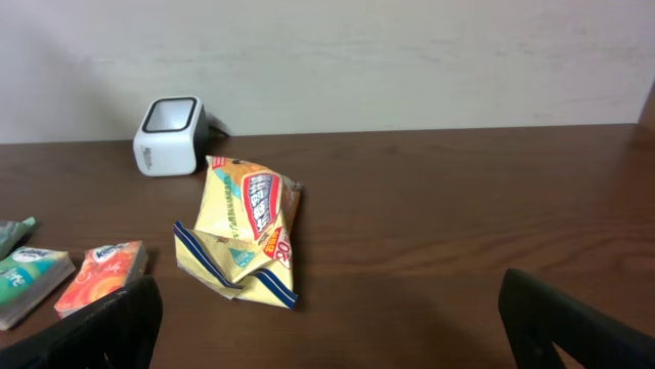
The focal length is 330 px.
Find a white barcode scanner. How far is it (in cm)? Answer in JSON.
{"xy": [169, 144], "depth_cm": 47.1}
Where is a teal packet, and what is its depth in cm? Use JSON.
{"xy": [18, 230], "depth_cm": 37.7}
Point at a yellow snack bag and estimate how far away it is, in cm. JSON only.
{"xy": [232, 251], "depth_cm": 28.5}
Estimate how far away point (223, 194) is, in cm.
35.3
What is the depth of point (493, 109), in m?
0.589
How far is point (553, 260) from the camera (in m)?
0.321
